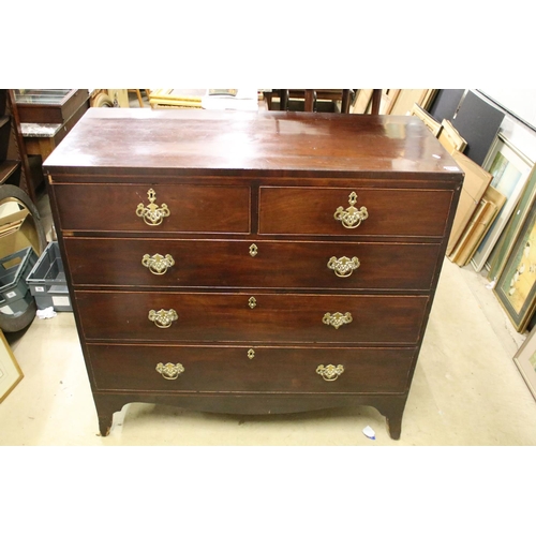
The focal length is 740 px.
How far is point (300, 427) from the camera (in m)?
2.375
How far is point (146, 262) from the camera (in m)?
1.978
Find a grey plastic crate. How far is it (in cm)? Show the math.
Location: (49, 281)
Edge pixels: (46, 247), (55, 310)
Span in pixels = √((55 - 46)² + (310 - 247)²) = 64 px
Actual span ≈ 23.7 cm
Distance = focal length · actual span / span in pixels = 740 · 23.7 / 64 = 274.0 cm
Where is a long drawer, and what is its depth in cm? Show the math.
Location: (251, 264)
Edge pixels: (68, 257), (434, 267)
Span in pixels = √((434 - 68)² + (267 - 257)²) = 366 px
Actual span ≈ 98.8 cm
Distance = focal length · actual span / span in pixels = 740 · 98.8 / 366 = 199.8 cm
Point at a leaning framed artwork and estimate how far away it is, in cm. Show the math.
Location: (507, 185)
Edge pixels: (479, 270), (512, 146)
Span in pixels = √((512 - 479)² + (270 - 146)²) = 128 px
Actual span ≈ 52.6 cm
Distance = focal length · actual span / span in pixels = 740 · 52.6 / 128 = 304.1 cm
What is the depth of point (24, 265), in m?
2.731
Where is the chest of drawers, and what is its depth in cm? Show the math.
Location: (250, 256)
Edge pixels: (60, 247), (440, 263)
Span in pixels = √((440 - 60)² + (263 - 247)²) = 380 px
Actual span ≈ 103.1 cm
Distance = focal length · actual span / span in pixels = 740 · 103.1 / 380 = 200.8 cm
